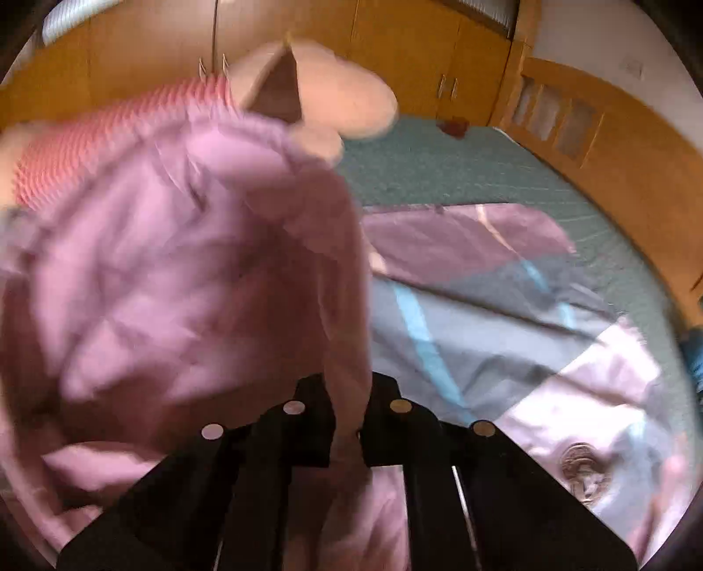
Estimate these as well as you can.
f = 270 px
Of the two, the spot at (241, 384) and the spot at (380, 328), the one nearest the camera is the spot at (241, 384).
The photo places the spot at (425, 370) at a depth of 7.3 inches.
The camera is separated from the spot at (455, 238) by 12.1 inches.
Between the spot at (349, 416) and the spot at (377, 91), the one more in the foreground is the spot at (349, 416).
